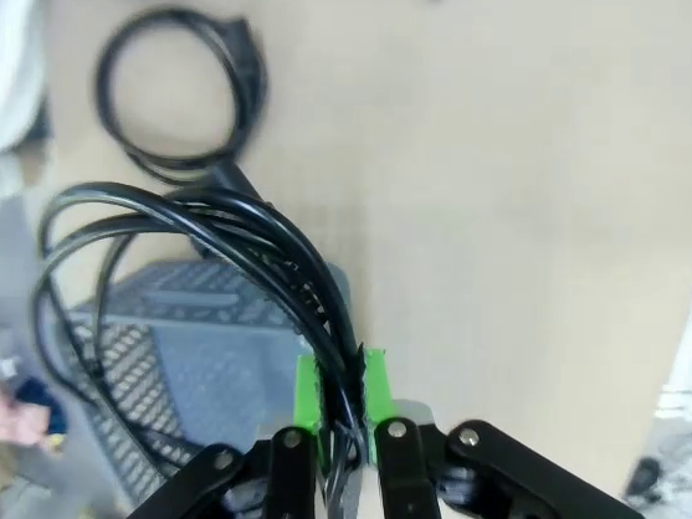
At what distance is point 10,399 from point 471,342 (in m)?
2.471

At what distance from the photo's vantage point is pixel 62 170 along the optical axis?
382 millimetres

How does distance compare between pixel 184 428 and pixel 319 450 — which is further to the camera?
pixel 184 428

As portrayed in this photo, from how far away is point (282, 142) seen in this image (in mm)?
337

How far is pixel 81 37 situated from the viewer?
0.328 meters

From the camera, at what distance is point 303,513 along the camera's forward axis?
7.8 cm

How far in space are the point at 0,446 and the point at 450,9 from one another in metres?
3.082

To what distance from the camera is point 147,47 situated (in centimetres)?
32.5

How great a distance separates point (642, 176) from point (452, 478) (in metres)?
0.303

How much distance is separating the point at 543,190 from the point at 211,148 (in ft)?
0.856

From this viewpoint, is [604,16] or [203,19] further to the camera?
[203,19]

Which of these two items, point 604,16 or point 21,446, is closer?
point 604,16

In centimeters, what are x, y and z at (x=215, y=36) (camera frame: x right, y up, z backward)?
(-10.2, 17.4, -31.3)

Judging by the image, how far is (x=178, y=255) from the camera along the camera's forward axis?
1.285 feet

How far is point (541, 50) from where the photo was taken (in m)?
0.275

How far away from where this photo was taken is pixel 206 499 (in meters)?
0.086

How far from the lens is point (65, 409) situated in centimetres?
191.7

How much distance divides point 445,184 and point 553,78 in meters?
0.114

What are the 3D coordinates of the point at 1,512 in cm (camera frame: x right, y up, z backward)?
(-220.4, -158.2, -191.9)

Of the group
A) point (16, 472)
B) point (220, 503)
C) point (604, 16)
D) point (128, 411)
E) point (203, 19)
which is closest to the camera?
point (220, 503)

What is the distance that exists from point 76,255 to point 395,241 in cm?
32.9

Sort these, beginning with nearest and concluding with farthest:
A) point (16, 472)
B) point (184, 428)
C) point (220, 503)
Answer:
point (220, 503) < point (184, 428) < point (16, 472)

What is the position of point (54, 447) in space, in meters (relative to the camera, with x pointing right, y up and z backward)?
(-1.703, -1.078, -2.073)
